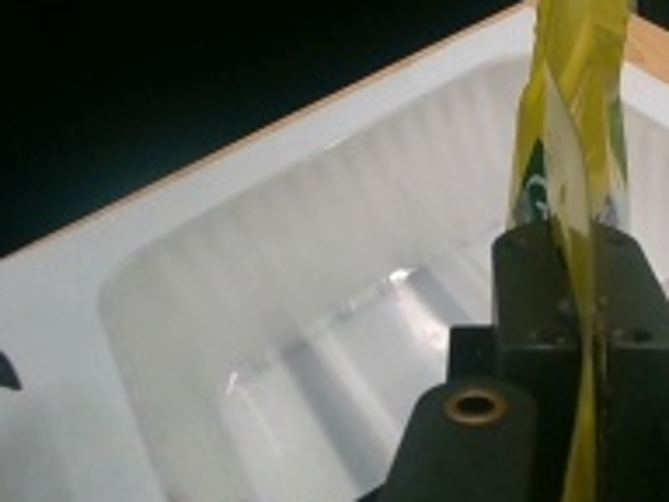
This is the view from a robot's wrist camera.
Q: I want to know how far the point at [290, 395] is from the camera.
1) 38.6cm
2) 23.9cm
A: 1)
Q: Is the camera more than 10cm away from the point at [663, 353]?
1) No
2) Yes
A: 1)
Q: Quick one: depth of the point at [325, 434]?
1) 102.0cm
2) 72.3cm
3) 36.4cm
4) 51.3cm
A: 3)
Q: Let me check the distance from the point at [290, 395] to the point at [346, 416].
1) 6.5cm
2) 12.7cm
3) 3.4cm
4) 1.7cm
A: 3)
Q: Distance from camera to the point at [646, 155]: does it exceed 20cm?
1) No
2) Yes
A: 2)
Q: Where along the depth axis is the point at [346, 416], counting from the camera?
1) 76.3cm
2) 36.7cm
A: 2)
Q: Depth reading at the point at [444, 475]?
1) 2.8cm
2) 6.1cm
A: 2)
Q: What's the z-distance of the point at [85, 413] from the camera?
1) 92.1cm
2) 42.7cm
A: 2)
